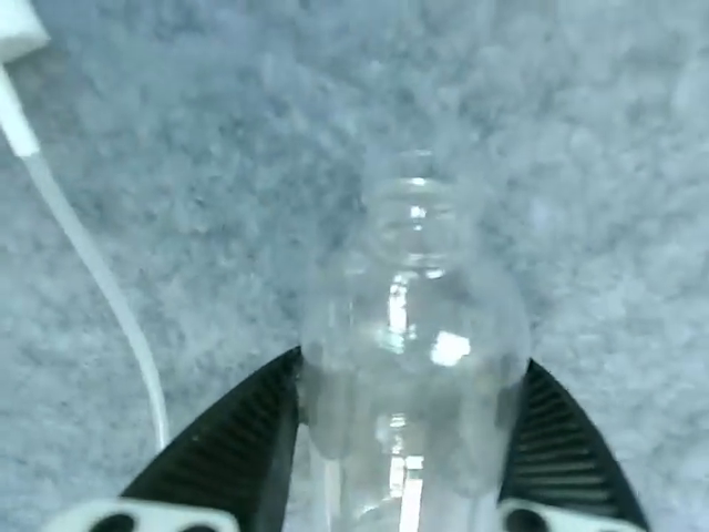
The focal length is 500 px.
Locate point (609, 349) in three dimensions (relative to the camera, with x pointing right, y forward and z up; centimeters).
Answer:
(5.5, 11.4, -1.9)

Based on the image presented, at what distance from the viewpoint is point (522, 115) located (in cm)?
9.2

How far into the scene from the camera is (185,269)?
4.58 inches

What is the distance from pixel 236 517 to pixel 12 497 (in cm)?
14.6

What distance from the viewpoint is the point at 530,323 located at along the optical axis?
111 millimetres

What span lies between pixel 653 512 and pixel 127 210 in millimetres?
156

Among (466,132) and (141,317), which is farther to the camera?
(141,317)

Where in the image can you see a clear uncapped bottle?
(412, 321)

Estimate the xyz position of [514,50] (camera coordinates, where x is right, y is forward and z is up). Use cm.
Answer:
(2.5, 8.7, 3.7)

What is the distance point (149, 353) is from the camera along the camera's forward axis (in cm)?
13.1

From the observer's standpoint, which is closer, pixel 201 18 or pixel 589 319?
pixel 201 18

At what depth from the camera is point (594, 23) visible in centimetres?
8.4

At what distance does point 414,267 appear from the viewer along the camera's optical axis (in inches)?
3.92

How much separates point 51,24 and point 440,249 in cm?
8.5

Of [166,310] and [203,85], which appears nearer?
[203,85]

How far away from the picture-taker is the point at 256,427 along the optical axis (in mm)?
95

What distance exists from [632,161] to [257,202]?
7.4cm

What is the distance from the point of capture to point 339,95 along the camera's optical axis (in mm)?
93
